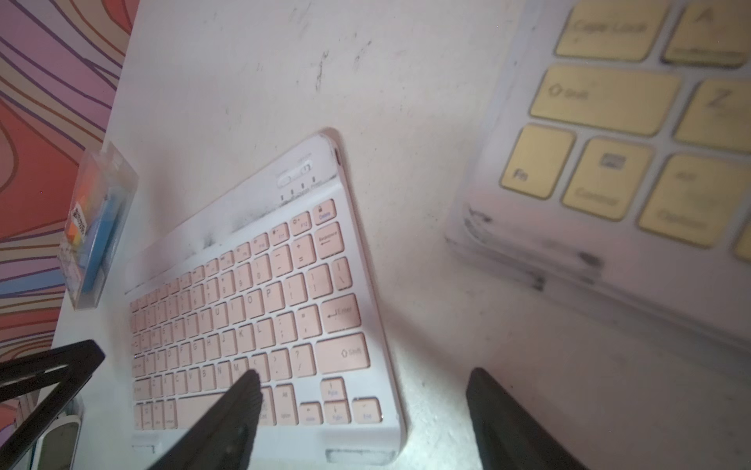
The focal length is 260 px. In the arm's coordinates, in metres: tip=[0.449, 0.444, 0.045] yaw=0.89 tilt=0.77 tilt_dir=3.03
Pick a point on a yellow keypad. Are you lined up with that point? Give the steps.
Yellow keypad: at (614, 162)
Where the gripper would land if lowered vertically: (393, 364)
Gap right in the image: about 0.076 m
Gap up in the image: about 0.064 m
Image right, in the arm's axes = (cos(yaw), sin(yaw)) = (cos(0.89), sin(0.89)) = (0.629, 0.777)
Image up, in the arm's axes = (-sin(yaw), cos(yaw)) = (-0.777, 0.629)
Move = gap right * image right + gap up * image up = 0.076 * (0.629, 0.777) + 0.064 * (-0.777, 0.629) = (-0.002, 0.099) m
Goal = tip + move = (0.449, 0.444) + (-0.002, 0.099) = (0.447, 0.543) m
Length of the move = sqrt((-0.002)^2 + 0.099^2) = 0.099 m
Lined up (within 0.02 m)? 0.099 >= 0.02, so no
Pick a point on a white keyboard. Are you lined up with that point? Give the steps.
White keyboard: at (264, 302)
Where the gripper would land if lowered vertically: (393, 364)
Gap right in the image: about -0.082 m
Gap up in the image: about 0.022 m
Image right, in the arm's axes = (cos(yaw), sin(yaw)) = (cos(0.89), sin(0.89)) = (0.629, 0.777)
Image up, in the arm's axes = (-sin(yaw), cos(yaw)) = (-0.777, 0.629)
Move = gap right * image right + gap up * image up = -0.082 * (0.629, 0.777) + 0.022 * (-0.777, 0.629) = (-0.069, -0.050) m
Goal = tip + move = (0.449, 0.444) + (-0.069, -0.050) = (0.380, 0.394) m
Length of the move = sqrt((-0.069)^2 + (-0.050)^2) = 0.085 m
Lined up (within 0.02 m)? 0.085 >= 0.02, so no
